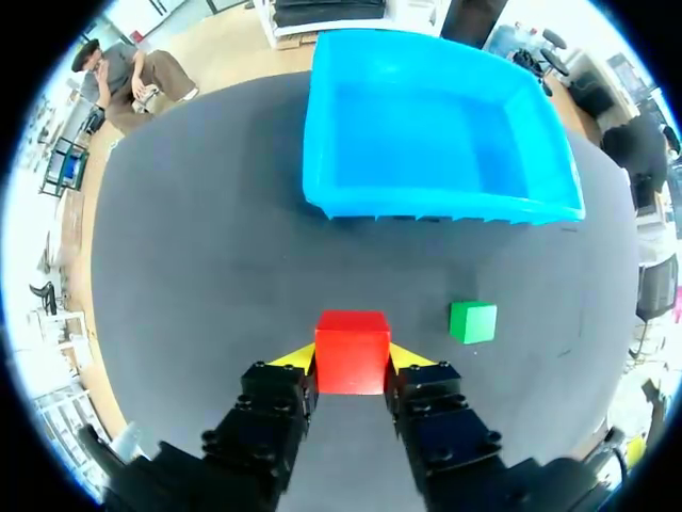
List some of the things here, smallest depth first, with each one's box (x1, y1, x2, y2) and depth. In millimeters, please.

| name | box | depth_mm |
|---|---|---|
| green cube | [450, 302, 497, 345] | 149 |
| blue plastic bin | [303, 30, 585, 224] | 179 |

